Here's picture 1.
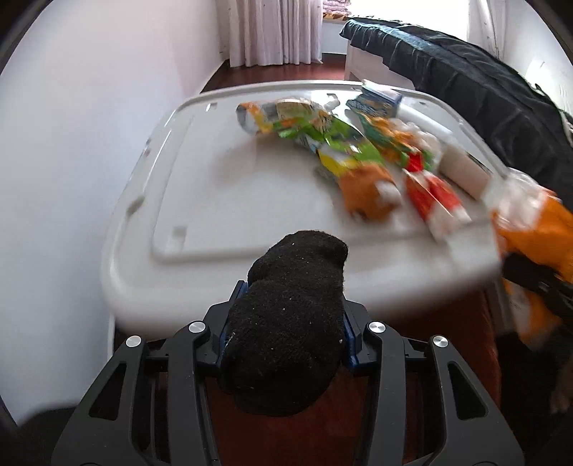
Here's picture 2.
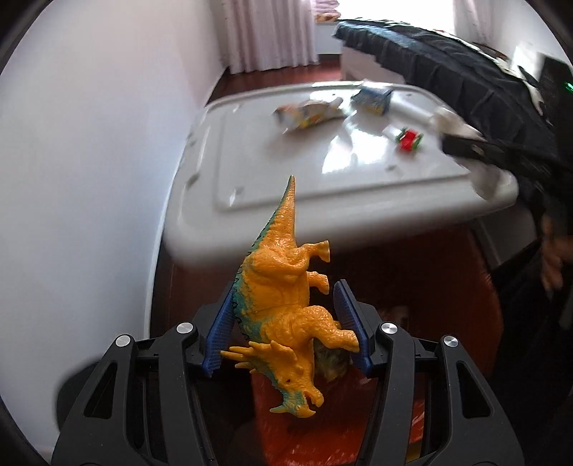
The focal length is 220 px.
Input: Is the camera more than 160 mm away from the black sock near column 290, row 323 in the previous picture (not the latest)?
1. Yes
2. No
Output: 2.
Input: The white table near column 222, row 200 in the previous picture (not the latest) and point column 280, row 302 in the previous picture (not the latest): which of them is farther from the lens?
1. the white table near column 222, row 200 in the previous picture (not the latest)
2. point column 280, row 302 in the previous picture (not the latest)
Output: 1.
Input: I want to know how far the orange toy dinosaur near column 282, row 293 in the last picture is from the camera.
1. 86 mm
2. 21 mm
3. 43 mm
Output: 1.
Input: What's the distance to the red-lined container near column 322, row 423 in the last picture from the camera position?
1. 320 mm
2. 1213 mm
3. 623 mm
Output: 1.
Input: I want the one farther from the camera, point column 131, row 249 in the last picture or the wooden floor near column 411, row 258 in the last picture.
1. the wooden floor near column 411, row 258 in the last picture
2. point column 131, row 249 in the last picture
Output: 2.
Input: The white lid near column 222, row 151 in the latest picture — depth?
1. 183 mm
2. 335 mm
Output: 2.
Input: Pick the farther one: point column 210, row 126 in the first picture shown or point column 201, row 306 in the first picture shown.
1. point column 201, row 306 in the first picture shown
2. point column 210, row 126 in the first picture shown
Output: 2.
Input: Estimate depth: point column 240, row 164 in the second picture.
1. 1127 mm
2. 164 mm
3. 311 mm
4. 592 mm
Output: 3.
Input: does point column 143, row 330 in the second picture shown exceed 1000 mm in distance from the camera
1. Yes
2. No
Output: 2.
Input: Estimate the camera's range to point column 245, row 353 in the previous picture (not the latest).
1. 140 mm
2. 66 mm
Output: 2.
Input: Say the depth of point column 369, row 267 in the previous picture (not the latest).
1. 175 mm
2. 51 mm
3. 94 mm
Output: 1.
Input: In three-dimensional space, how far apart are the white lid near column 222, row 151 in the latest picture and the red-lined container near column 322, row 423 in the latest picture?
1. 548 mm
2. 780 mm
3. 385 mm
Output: 1.
